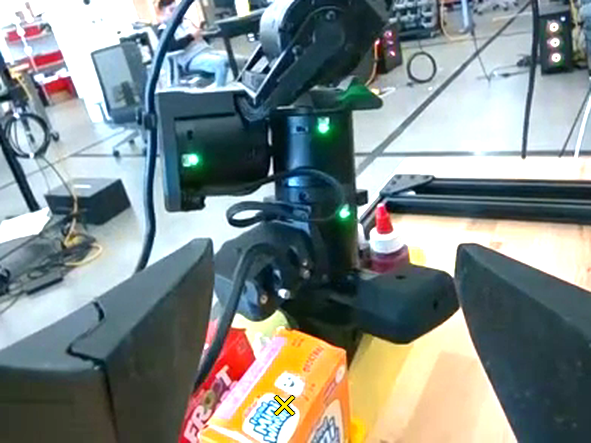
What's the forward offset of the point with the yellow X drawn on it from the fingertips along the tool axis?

0.080m

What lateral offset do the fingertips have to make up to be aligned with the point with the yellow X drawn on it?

0.014m left

